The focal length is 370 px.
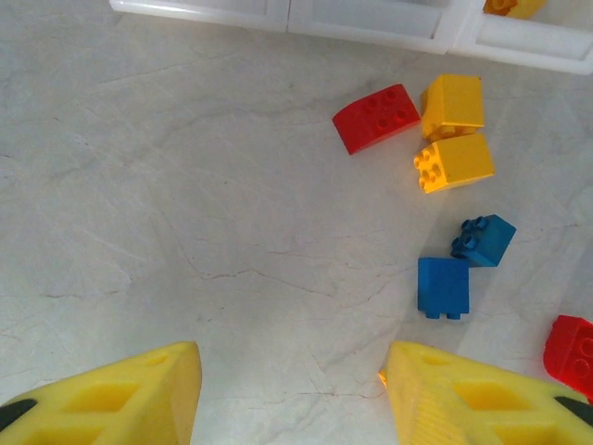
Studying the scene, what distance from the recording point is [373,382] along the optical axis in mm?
256

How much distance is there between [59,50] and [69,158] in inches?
3.26

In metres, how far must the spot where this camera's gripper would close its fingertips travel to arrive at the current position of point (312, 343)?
0.170

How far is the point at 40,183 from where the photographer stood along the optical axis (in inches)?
9.79

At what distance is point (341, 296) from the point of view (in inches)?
10.32

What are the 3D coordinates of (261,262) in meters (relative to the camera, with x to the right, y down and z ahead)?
(-0.021, 0.028, 0.259)

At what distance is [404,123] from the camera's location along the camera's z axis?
0.266 meters

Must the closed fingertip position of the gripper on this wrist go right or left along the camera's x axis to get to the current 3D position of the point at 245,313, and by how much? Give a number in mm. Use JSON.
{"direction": "left", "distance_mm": 33}

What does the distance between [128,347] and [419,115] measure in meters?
0.273

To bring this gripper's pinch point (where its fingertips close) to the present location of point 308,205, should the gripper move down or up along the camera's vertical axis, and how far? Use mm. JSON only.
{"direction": "up", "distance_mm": 49}

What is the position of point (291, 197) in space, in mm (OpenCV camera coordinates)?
(0, -20, 268)

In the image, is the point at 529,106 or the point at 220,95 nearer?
the point at 220,95

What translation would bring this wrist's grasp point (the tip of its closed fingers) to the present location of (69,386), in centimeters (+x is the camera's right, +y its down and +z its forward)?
(-4.3, -0.4, -2.4)

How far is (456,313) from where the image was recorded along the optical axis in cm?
25.7

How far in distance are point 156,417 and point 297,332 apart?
196 millimetres

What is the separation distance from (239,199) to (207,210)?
0.024m

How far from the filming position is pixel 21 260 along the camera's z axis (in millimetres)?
241

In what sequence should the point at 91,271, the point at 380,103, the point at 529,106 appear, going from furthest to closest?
the point at 529,106 > the point at 380,103 > the point at 91,271

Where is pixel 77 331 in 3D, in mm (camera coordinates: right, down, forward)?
(-142, 71, 239)

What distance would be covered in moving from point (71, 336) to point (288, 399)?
151 millimetres

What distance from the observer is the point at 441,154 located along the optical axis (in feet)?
0.827

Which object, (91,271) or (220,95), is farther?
(220,95)

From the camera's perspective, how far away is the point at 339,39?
0.952 ft

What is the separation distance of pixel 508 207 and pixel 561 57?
118 mm

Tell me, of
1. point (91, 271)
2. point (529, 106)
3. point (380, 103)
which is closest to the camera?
point (91, 271)

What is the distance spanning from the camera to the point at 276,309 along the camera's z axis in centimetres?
25.6
